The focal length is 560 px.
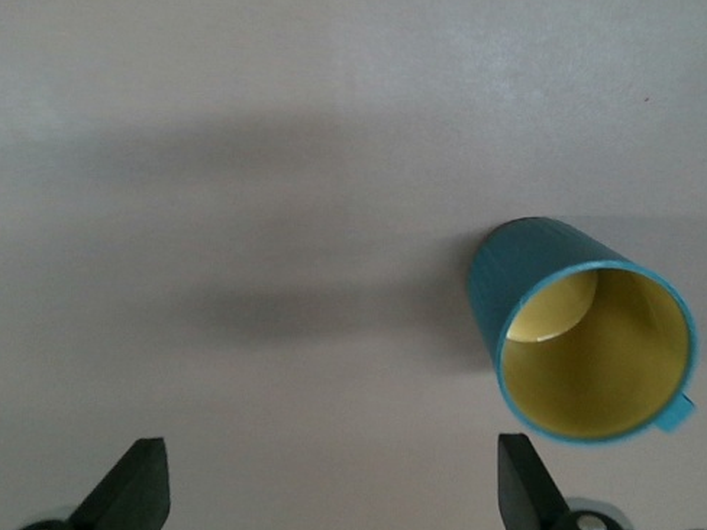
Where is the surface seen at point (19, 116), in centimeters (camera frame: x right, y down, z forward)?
(-18.1, -8.1, 30.3)

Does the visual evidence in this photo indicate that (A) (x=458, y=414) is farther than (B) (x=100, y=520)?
Yes

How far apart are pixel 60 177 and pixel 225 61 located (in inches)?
4.47

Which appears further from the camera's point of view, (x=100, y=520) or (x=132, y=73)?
(x=132, y=73)

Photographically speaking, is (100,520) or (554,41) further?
(554,41)

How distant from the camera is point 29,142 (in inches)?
12.08

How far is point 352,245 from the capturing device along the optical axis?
314mm

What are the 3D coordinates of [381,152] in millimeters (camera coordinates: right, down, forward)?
(15, -60, 299)

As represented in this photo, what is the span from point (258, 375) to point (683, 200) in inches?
10.25

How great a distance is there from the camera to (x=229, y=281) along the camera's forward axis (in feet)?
1.061

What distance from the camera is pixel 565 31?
27.7 centimetres

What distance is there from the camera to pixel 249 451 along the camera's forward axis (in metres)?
0.353

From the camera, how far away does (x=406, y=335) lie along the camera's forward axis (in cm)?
32.7

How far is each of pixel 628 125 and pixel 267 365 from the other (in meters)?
0.242

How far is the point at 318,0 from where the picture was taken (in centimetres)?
28.0

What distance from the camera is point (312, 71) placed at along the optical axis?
0.949 ft

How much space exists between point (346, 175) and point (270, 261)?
0.065 m

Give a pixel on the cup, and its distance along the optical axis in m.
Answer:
(584,326), 0.312 m
